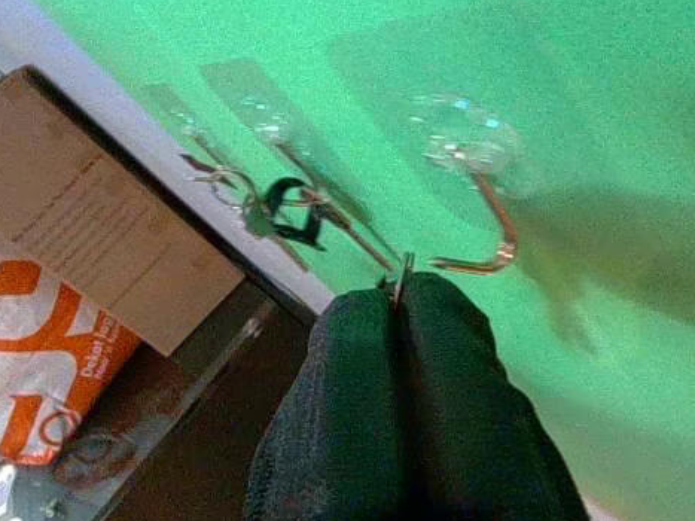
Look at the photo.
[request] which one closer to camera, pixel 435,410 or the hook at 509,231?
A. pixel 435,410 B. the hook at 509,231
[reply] A. pixel 435,410
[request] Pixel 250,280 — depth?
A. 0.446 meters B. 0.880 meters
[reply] B. 0.880 meters
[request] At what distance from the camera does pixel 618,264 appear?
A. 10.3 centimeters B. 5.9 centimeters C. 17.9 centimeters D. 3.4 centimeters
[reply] A. 10.3 centimeters
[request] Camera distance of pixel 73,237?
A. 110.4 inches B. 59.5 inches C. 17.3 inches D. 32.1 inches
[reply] D. 32.1 inches
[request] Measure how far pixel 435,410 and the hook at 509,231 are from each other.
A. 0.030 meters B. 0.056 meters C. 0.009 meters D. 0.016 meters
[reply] B. 0.056 meters
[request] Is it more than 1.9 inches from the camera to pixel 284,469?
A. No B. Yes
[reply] B. Yes
